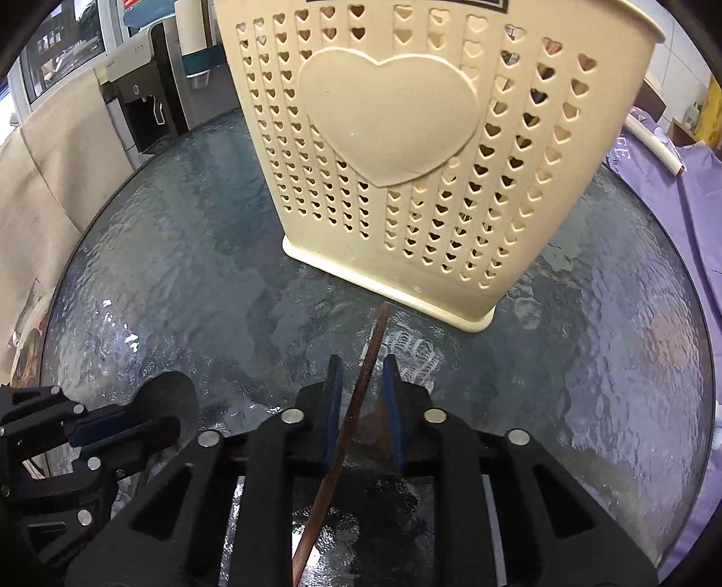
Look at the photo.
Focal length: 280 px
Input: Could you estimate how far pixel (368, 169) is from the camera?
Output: Along the camera's viewing axis, pixel (368, 169) is 9.3 cm out.
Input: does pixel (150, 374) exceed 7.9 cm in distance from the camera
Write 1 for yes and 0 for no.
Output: 1
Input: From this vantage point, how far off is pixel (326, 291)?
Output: The z-distance from the camera to pixel (326, 291) is 15.8 cm.
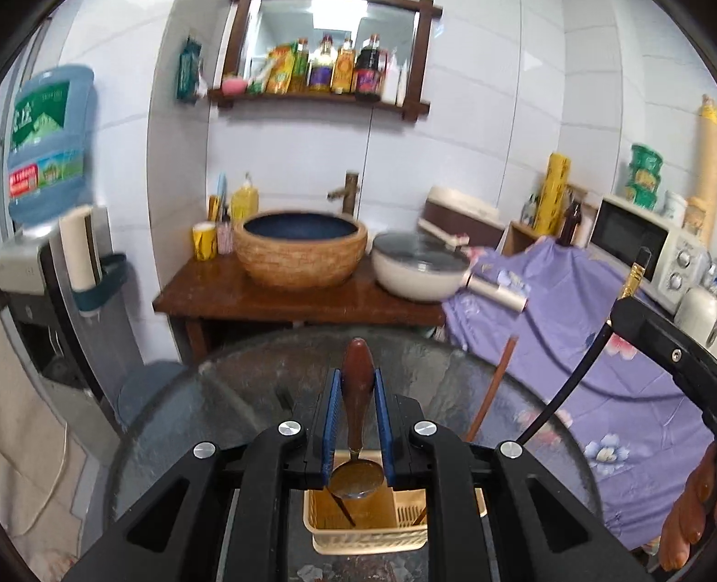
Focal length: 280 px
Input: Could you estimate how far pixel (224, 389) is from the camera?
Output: Along the camera's viewing axis, pixel (224, 389) is 41.7 cm out.
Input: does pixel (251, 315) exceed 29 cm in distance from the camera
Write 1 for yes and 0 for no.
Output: 1
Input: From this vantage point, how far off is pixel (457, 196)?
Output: The z-distance from the camera to pixel (457, 196) is 85.4 cm.
